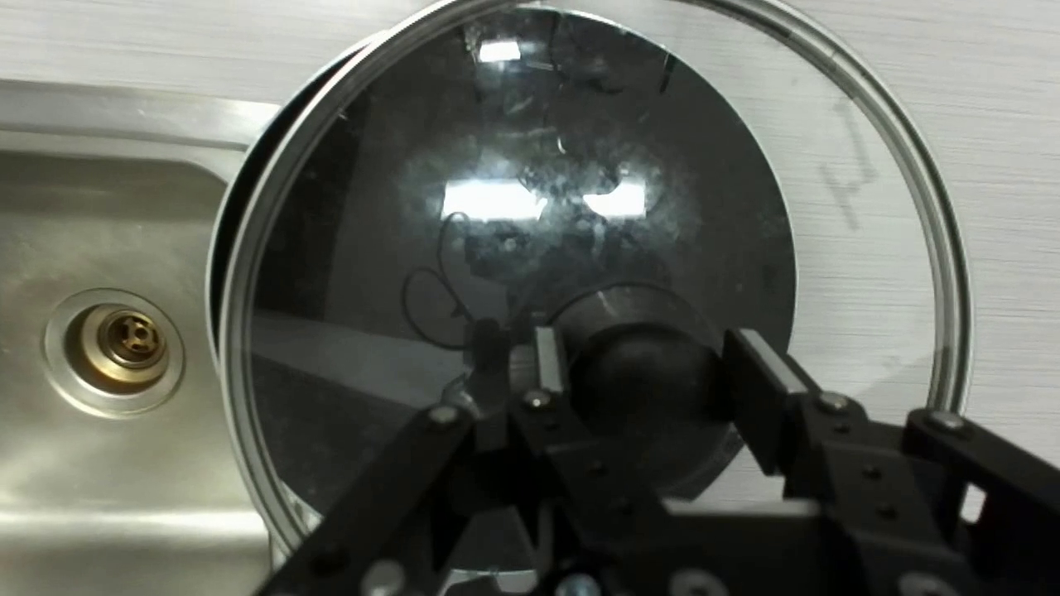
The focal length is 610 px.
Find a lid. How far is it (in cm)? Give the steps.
Pixel: (557, 151)
Edge pixels: (224, 303), (929, 159)
Size in pixels = √((929 - 224)² + (303 - 159)²) = 720 px
Actual size ≈ 23.6 cm
Distance from the camera = focal length · actual size / size in pixels = 610 · 23.6 / 720 = 20.0 cm
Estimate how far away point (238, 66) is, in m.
0.312
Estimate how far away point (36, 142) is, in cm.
31.2
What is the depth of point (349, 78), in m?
0.190
